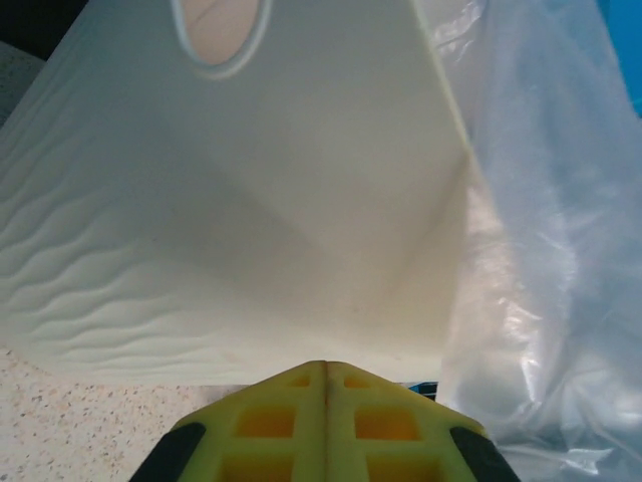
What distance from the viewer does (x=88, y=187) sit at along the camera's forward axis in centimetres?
13.4

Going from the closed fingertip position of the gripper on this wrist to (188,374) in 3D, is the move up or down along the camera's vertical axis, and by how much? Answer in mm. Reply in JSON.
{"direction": "down", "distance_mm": 28}

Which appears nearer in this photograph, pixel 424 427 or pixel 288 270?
pixel 424 427

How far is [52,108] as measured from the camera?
14.5cm

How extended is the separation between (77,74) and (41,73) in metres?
0.048

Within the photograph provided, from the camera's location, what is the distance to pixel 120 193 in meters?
0.125

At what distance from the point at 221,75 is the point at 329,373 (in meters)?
0.071

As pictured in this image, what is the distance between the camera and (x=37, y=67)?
30.8 centimetres

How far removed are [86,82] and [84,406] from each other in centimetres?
24.0

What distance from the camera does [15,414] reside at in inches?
9.48

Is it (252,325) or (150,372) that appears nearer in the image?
(252,325)

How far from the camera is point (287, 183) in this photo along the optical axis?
91mm

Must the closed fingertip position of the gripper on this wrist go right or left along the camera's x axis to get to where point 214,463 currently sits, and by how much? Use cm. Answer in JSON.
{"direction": "left", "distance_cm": 1.6}

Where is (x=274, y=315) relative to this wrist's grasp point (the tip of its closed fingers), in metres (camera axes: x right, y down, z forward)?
(-0.015, -0.011, 0.026)

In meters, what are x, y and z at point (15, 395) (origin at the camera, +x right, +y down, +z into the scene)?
(-0.192, 0.097, 0.243)

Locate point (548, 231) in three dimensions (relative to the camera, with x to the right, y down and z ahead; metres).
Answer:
(0.151, -0.006, 0.258)

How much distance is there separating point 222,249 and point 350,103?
0.057 m

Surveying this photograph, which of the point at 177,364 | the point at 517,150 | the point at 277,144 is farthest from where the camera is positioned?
the point at 517,150

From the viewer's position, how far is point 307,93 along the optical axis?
8.0 cm

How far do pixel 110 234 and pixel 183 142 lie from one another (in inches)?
2.12

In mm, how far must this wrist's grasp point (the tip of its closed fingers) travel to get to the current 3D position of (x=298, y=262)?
31

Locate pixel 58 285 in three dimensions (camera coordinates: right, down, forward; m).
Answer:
(-0.115, 0.020, 0.169)

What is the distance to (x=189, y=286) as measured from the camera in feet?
0.414

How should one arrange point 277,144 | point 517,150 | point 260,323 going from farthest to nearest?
point 517,150, point 260,323, point 277,144

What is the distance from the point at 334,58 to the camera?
7.5 cm

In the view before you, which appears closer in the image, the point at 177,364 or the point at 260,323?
the point at 260,323

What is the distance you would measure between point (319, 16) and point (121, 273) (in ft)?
0.368
